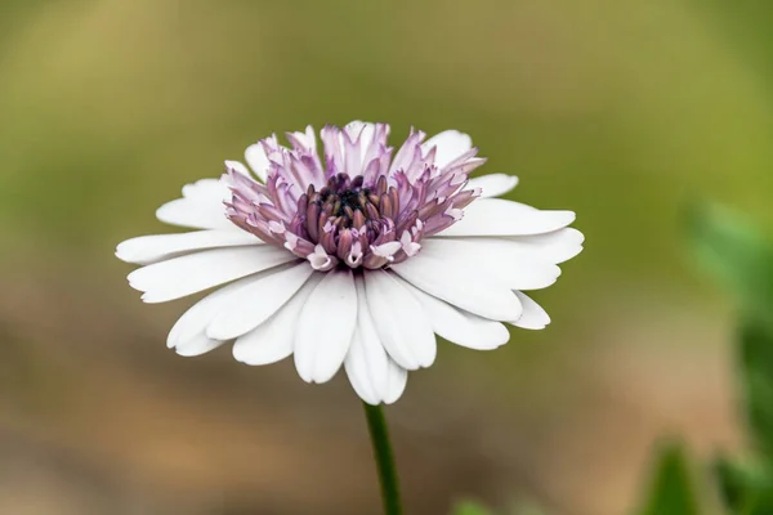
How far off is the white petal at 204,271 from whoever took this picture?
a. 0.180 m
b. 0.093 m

a. 0.180 m

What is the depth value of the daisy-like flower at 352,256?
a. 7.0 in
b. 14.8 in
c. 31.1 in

a. 7.0 in

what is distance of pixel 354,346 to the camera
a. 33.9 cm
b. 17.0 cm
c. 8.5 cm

b. 17.0 cm

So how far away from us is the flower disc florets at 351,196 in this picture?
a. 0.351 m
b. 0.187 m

b. 0.187 m

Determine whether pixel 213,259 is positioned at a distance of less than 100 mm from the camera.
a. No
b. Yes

a. No

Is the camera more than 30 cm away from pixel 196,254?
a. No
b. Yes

a. No

